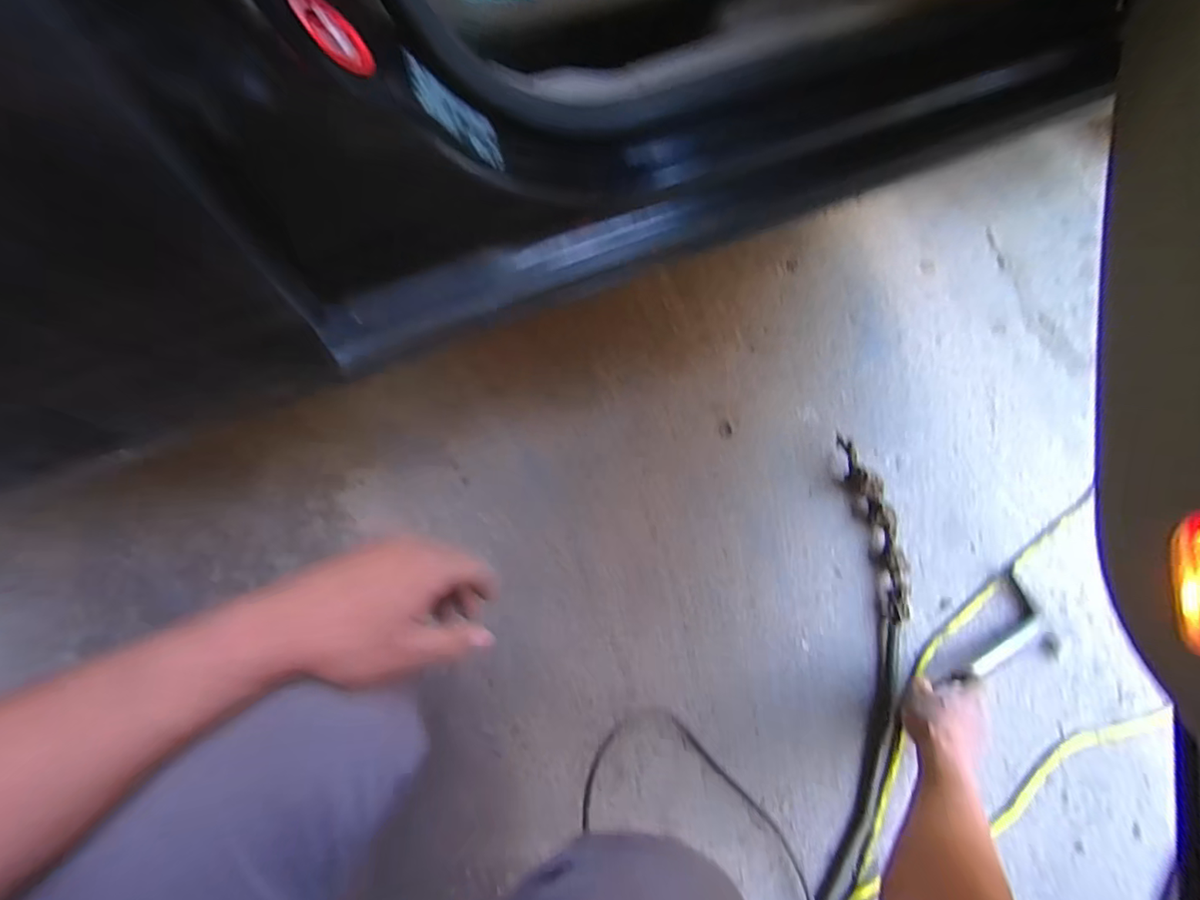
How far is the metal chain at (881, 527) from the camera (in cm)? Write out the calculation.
Edge pixels: (845, 436), (907, 621)
Physical span: about 28.0 cm
Span in pixels = sqrt((907 - 845)^2 + (621 - 436)^2) = 195 px
Focal length: about 520 px
Depth = focal length * physical span / span in pixels = 520 * 28.0 / 195 = 74.7 cm
